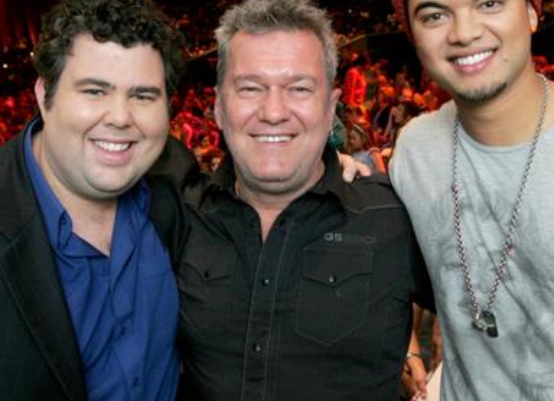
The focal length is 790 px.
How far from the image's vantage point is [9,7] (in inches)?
1198

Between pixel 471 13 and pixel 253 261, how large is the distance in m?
0.68

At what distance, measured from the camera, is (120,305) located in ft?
5.35

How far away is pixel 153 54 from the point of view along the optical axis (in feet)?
5.42

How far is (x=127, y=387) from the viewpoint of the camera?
5.24ft

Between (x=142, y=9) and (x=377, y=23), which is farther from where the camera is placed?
(x=377, y=23)

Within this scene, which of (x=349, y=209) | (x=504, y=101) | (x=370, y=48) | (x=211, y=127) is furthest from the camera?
(x=370, y=48)

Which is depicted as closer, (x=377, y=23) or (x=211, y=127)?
(x=211, y=127)

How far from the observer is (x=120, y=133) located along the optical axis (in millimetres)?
1588

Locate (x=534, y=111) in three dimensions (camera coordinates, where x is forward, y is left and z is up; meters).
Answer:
(1.51, -0.49, 0.17)

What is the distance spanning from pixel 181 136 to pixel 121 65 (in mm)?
7916

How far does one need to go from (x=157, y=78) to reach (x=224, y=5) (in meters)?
24.6

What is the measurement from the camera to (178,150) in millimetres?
2110

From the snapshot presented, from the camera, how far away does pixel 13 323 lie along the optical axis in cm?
145

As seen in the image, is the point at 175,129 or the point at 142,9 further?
the point at 175,129

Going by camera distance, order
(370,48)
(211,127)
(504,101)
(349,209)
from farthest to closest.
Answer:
(370,48) → (211,127) → (349,209) → (504,101)

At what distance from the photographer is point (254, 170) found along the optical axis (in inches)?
68.8

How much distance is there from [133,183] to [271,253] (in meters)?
0.33

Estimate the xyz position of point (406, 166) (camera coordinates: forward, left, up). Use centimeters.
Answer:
(178, -29, 8)

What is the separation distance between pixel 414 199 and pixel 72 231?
738mm

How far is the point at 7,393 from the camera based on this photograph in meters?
1.44

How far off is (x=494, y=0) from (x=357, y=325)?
71 cm

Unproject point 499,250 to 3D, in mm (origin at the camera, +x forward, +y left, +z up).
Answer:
(1524, -432, -97)
